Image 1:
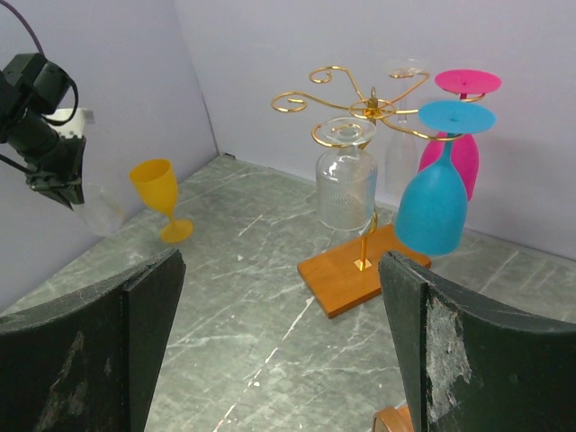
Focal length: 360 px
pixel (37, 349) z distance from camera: 2.4 inches.
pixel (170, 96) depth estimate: 34.3 inches.
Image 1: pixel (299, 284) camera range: 25.4 inches.
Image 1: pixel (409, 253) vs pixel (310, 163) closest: Pixel (409, 253).
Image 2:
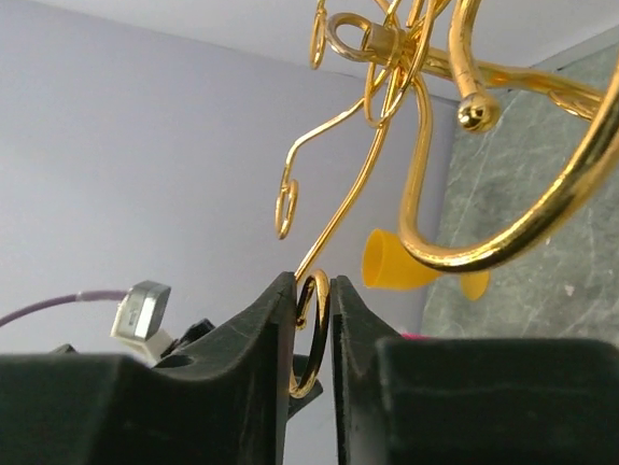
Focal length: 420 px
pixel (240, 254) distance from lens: 28.7 inches.
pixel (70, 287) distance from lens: 27.1 inches.
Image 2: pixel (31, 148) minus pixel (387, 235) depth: 3.6 inches.
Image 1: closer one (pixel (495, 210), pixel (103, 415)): Pixel (103, 415).
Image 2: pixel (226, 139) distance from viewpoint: 28.3 inches.
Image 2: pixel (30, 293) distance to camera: 26.8 inches.
